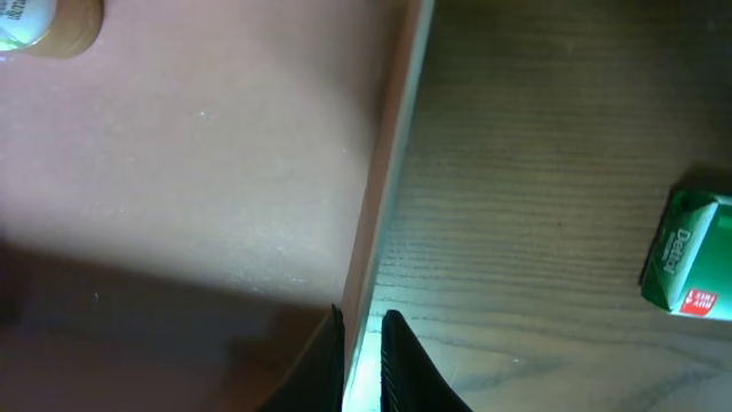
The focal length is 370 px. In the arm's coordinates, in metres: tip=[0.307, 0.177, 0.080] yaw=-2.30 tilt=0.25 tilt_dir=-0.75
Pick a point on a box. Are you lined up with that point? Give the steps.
Box: at (687, 274)
Where the gripper would land: (362, 243)
Error right in the picture ≈ 0.144 m
Error up in the picture ≈ -0.008 m
Picture right, in the arm's axes = (cos(yaw), sin(yaw)) = (cos(-2.30), sin(-2.30)) = (-0.666, -0.746)
Picture up, in the arm's axes = (-sin(yaw), cos(yaw)) = (0.746, -0.666)
Move = error right · picture right + error up · picture up = 0.144 · (-0.666, -0.746) + (-0.008) · (0.746, -0.666) = (-0.102, -0.102) m
Goal = tip + move = (0.307, 0.177) + (-0.102, -0.102) = (0.205, 0.075) m
Length of the move = √((-0.102)² + (-0.102)²) = 0.144 m
Lined up (within 0.02 m)? 0.144 ≥ 0.02, so no
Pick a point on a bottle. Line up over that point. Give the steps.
Bottle: at (49, 28)
Where the gripper would land: (362, 243)
Error right in the picture ≈ -0.119 m
Error up in the picture ≈ 0.092 m
Picture right, in the arm's axes = (cos(yaw), sin(yaw)) = (cos(-2.30), sin(-2.30)) = (-0.666, -0.746)
Picture up, in the arm's axes = (-sin(yaw), cos(yaw)) = (0.746, -0.666)
Move = error right · picture right + error up · picture up = -0.119 · (-0.666, -0.746) + 0.092 · (0.746, -0.666) = (0.148, 0.028) m
Goal = tip + move = (0.307, 0.177) + (0.148, 0.028) = (0.455, 0.205) m
Length of the move = √(0.148² + 0.028²) = 0.151 m
Already lined up (within 0.02 m)? 0.151 ≥ 0.02, so no
